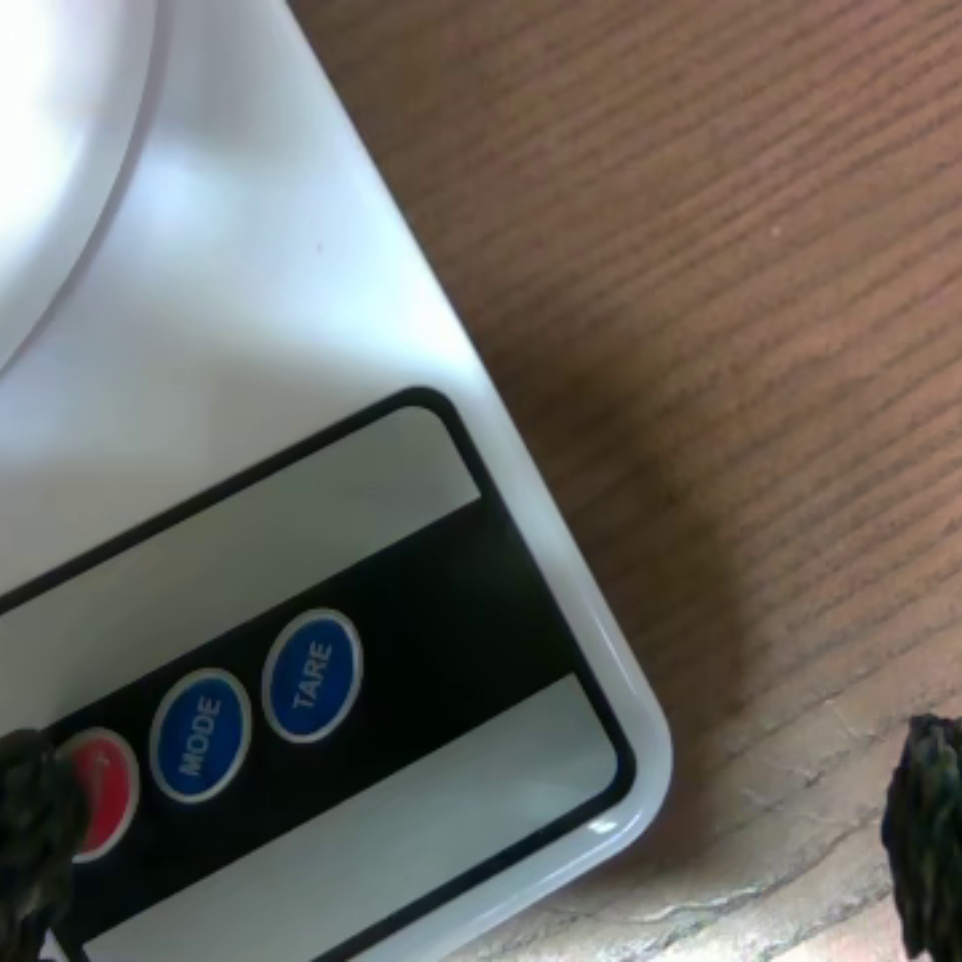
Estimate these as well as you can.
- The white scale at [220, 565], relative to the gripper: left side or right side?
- Left.
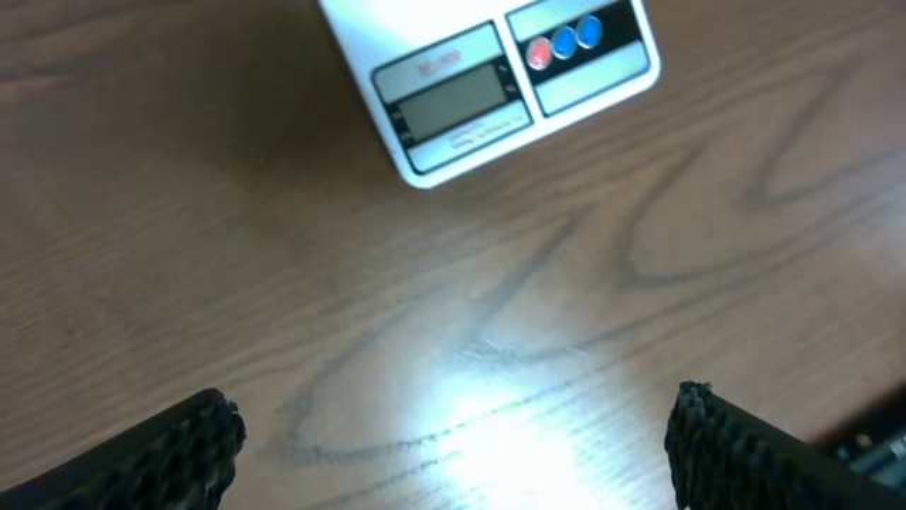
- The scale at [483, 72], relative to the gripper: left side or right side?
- Right.
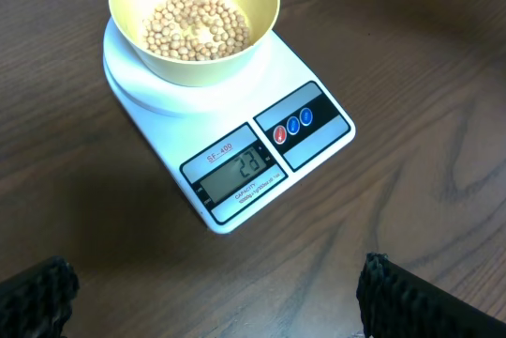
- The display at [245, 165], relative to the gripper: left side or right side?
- Right.
